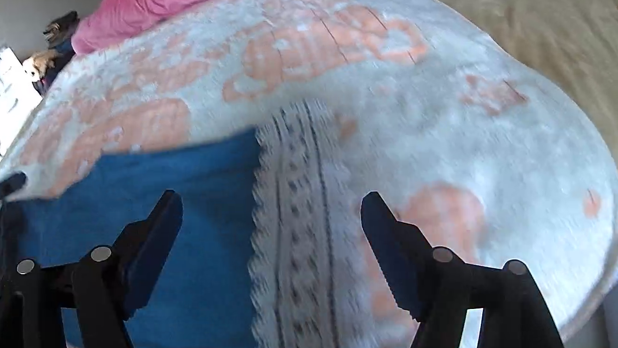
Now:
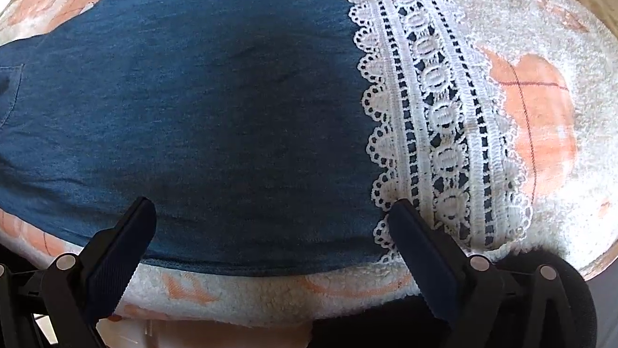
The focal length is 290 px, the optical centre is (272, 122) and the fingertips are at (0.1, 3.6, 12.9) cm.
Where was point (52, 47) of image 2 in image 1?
[63, 209]
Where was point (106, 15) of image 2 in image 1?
[99, 185]
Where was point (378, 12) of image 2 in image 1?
[275, 192]
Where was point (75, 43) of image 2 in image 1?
[80, 208]
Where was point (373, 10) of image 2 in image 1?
[271, 189]
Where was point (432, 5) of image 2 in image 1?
[317, 176]
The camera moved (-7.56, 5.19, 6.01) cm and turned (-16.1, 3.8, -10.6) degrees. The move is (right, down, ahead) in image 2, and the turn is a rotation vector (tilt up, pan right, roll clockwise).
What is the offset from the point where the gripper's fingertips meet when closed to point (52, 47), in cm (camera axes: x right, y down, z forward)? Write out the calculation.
In image 1: (63, 209)
Lens distortion: too large to triangulate
Depth by eye ≈ 21.2 cm
Right of the camera ≈ -21.2 cm
Down from the camera ≈ -7.3 cm
From the fingertips = (right, down, depth) - fingertips = (-21.2, -7.3, 21.2) - (0.1, 3.6, 12.9) = (-21.3, -10.9, 8.3) cm
Between the fingers? no
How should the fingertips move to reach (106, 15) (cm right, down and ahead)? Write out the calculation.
In image 1: (99, 185)
Lens distortion: too large to triangulate
Depth by eye ≈ 22.5 cm
Right of the camera ≈ -15.5 cm
Down from the camera ≈ -10.0 cm
From the fingertips = (right, down, depth) - fingertips = (-15.5, -10.0, 22.5) - (0.1, 3.6, 12.9) = (-15.6, -13.6, 9.6) cm
Between the fingers? no
